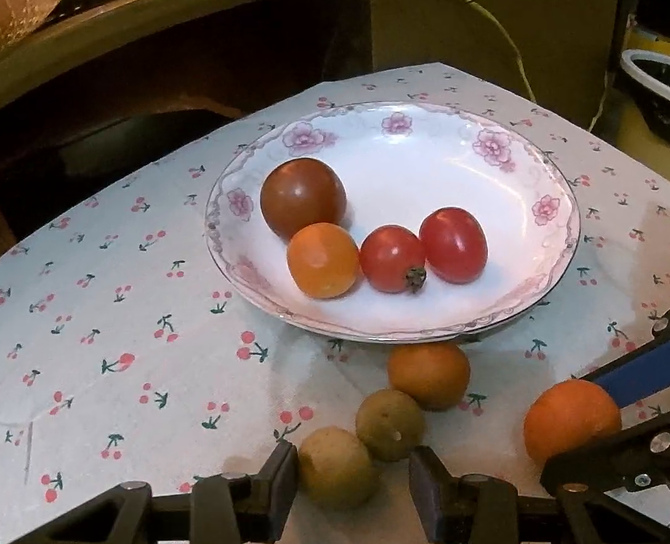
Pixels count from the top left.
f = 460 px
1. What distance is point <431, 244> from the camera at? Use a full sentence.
Point <431, 244> appears at a camera distance of 7.8 in.
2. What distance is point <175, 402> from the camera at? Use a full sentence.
Point <175, 402> appears at a camera distance of 7.2 in.
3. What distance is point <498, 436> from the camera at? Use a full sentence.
Point <498, 436> appears at a camera distance of 6.3 in.
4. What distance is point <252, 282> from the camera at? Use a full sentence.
Point <252, 282> appears at a camera distance of 7.5 in.
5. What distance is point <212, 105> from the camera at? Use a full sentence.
Point <212, 105> appears at a camera distance of 14.0 in.
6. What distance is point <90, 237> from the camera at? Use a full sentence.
Point <90, 237> appears at a camera distance of 10.7 in.
